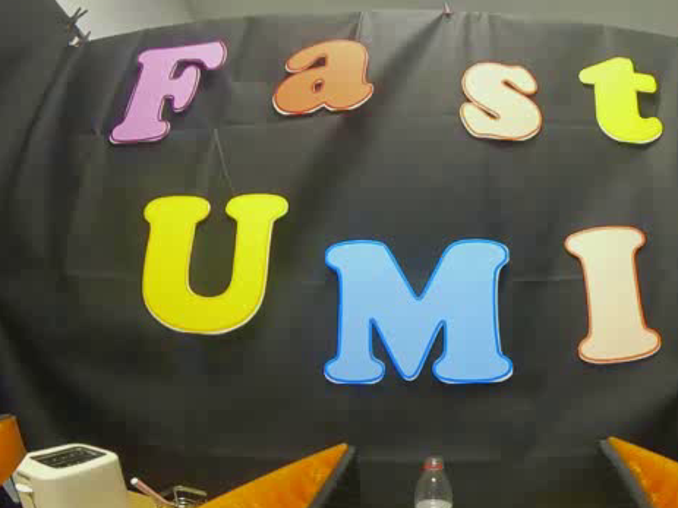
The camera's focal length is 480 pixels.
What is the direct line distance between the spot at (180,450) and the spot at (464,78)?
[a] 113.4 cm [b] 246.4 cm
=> a
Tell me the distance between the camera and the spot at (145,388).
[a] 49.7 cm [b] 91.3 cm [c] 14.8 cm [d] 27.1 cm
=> b
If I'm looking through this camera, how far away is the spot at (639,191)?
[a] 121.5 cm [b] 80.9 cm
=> b
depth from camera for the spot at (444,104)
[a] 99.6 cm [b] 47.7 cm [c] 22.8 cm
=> a
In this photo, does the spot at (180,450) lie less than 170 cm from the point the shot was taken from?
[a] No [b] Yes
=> b
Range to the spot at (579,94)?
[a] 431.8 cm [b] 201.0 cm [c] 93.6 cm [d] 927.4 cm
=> c
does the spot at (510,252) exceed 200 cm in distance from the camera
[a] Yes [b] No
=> b
